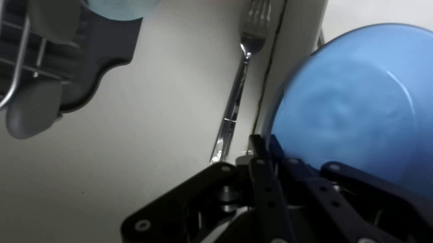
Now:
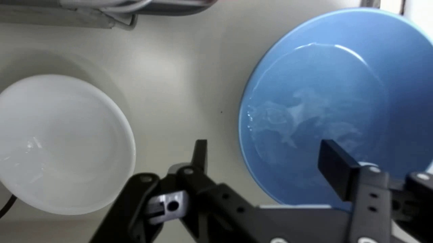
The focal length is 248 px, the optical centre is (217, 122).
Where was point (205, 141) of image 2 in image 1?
on the gripper
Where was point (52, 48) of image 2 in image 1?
out of view
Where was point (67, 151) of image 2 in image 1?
out of view
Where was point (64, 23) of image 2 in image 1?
out of view
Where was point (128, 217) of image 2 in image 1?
on the gripper
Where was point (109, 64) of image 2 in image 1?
out of view
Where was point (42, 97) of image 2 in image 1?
out of view
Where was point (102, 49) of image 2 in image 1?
out of view
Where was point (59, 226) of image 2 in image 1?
out of view
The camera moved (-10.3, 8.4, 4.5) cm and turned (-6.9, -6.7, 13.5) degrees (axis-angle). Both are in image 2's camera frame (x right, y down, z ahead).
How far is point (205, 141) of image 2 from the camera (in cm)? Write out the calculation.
In image 1: it moves with the camera, so can't triangulate
Estimated depth ≈ 15.6 cm
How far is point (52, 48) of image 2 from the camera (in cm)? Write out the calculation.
In image 1: out of view, so can't triangulate
Estimated depth ≈ 23.7 cm
